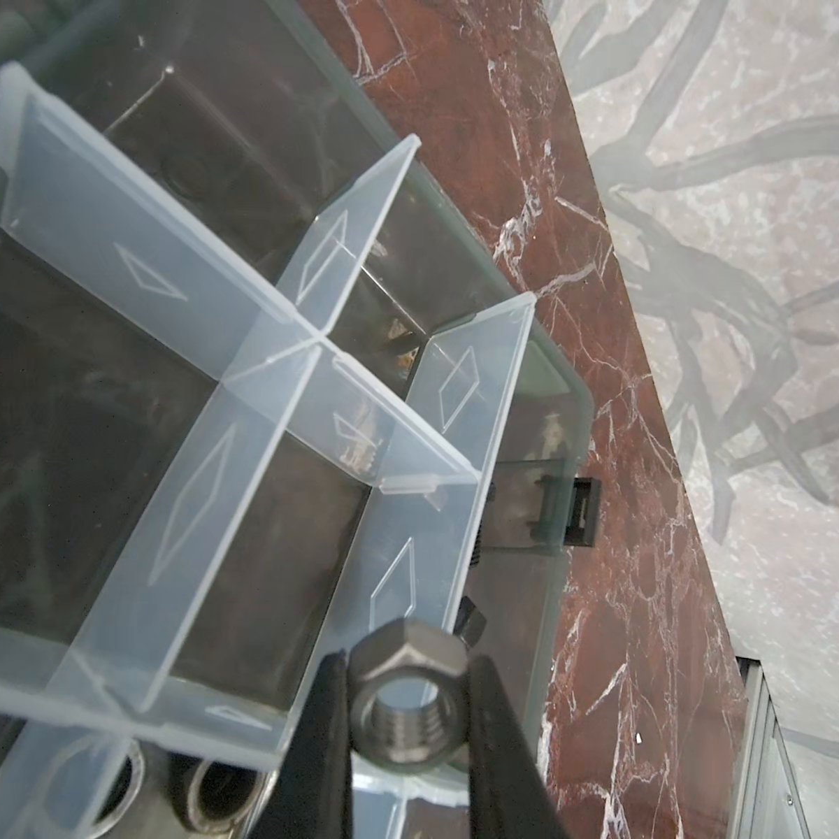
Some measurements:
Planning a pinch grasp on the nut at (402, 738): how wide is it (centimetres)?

2.0cm

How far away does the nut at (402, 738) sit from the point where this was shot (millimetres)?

83mm

